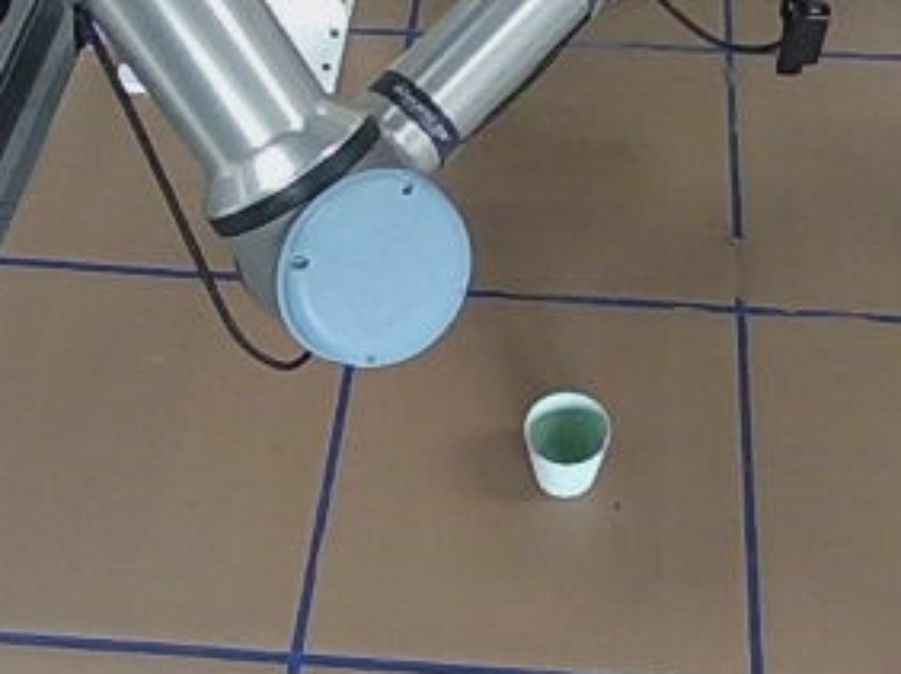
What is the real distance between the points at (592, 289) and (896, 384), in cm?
32.4
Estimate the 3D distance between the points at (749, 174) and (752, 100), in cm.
11.3
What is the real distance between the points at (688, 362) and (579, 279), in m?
0.151
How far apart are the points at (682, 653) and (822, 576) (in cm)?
15.0
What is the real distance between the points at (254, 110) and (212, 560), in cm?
55.1
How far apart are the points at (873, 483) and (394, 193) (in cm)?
65.5
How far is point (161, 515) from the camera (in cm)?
110.1
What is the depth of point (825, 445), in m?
1.147
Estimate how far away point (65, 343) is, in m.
1.212
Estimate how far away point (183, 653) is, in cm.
102.5
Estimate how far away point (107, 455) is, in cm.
113.8
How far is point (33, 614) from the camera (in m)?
1.048
